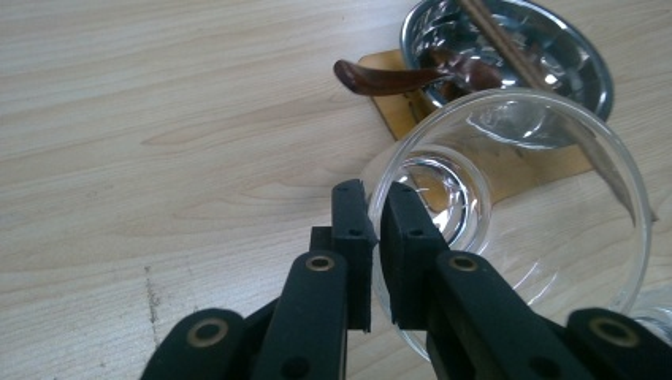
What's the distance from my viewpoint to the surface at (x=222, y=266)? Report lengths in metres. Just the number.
0.185
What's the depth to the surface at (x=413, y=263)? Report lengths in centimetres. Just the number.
8.0
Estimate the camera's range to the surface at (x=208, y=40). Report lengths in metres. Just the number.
0.259
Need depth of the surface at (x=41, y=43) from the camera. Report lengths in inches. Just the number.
9.5
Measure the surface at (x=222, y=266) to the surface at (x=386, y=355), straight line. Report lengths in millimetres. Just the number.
97
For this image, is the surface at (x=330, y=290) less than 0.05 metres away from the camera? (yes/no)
no
